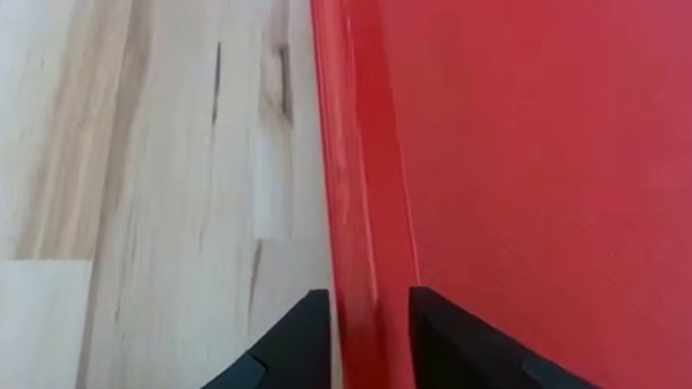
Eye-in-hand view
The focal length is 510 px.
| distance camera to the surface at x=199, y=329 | 5.1 in |
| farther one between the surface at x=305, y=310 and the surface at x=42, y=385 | The surface at x=42, y=385 |
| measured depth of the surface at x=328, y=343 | 3.3 in |
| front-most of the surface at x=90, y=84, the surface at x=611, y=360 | The surface at x=611, y=360 |
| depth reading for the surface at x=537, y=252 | 5.4 in |
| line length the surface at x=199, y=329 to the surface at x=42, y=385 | 1.7 in |
